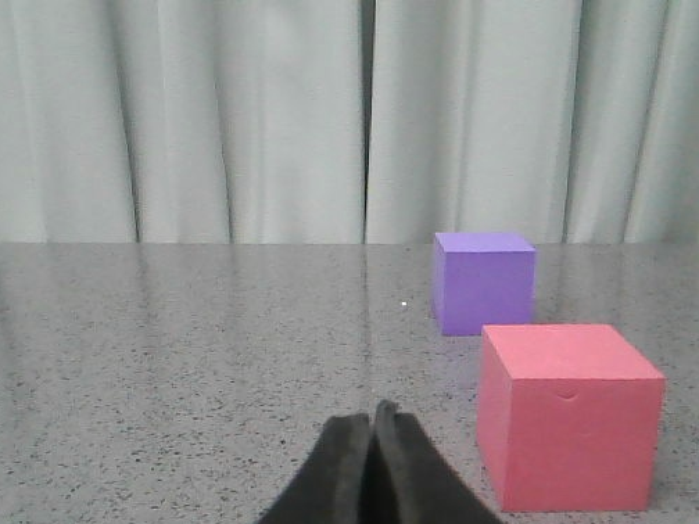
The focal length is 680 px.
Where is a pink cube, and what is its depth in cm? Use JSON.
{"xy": [570, 395], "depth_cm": 27.0}
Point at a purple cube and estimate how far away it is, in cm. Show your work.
Pixel: (484, 271)
Endpoints: (433, 284), (533, 284)
Apparent size = 533 - 433 = 100 px
Real size ≈ 6.8 cm
Depth = focal length × real size / apparent size = 680 × 6.8 / 100 = 46.2 cm
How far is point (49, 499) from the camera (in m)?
0.29
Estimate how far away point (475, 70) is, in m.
0.67
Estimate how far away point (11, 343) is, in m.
0.46
